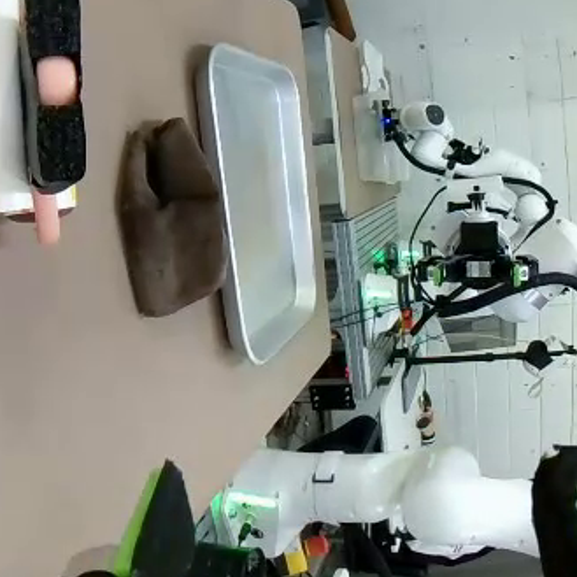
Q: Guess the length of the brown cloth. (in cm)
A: 15.9
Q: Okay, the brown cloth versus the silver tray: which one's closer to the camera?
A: brown cloth
